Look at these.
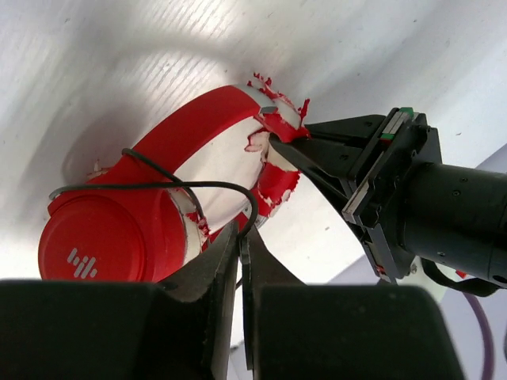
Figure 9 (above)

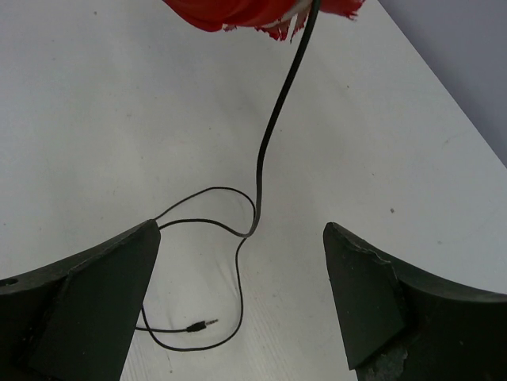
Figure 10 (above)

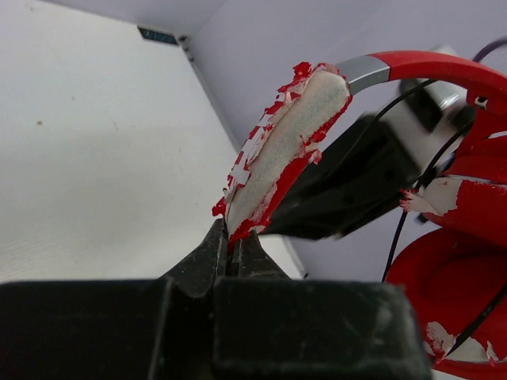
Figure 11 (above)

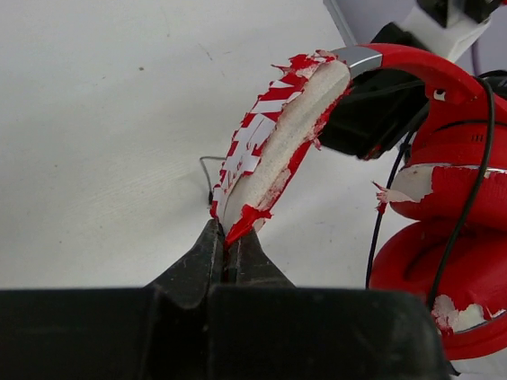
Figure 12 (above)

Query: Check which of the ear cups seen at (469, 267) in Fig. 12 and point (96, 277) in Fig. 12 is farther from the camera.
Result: point (96, 277) in Fig. 12
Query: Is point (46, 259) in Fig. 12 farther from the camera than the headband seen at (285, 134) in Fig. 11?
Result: yes
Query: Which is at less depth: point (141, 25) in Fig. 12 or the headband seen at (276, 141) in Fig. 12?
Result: the headband seen at (276, 141) in Fig. 12
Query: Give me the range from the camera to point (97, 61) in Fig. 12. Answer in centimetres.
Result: approx. 49.9cm
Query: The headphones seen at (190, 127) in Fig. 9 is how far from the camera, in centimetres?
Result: approx. 14.4cm
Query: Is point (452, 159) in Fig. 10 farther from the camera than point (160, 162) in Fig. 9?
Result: yes
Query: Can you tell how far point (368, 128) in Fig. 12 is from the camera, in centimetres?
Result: approx. 29.7cm
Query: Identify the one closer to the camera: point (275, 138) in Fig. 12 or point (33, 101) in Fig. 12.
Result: point (275, 138) in Fig. 12
